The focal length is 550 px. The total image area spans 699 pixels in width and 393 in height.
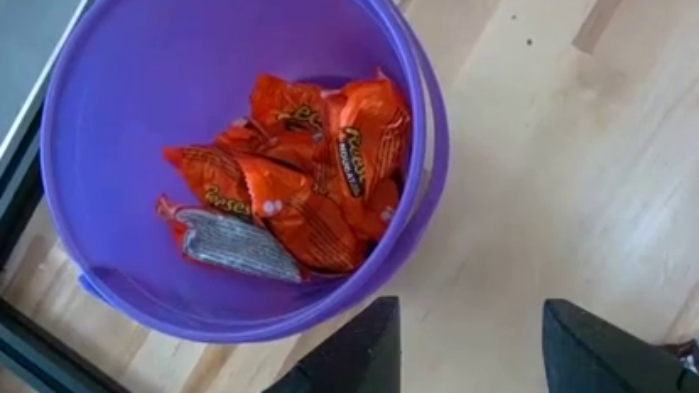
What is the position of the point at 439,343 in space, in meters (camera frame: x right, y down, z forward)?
(0.049, 0.079, 0.287)

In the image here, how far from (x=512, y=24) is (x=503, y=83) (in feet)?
0.106

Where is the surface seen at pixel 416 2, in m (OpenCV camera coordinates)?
(0.038, -0.107, 0.305)

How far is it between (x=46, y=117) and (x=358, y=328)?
0.180m

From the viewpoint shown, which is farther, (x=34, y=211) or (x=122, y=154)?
(x=34, y=211)

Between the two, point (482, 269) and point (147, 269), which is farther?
point (482, 269)

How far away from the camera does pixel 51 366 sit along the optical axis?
32.9 centimetres

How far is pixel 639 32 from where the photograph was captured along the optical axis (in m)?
0.271

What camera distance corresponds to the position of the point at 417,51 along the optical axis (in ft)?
0.625

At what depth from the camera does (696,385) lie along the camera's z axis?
0.063m

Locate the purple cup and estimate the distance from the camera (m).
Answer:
(417, 103), 0.182 m

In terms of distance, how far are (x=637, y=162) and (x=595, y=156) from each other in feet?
0.071

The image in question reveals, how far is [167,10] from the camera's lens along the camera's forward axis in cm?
23.3

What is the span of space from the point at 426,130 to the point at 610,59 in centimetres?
15.2

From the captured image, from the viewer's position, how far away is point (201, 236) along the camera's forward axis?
0.257m

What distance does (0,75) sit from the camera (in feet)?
4.972

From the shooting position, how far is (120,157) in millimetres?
249

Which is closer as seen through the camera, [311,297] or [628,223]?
[311,297]
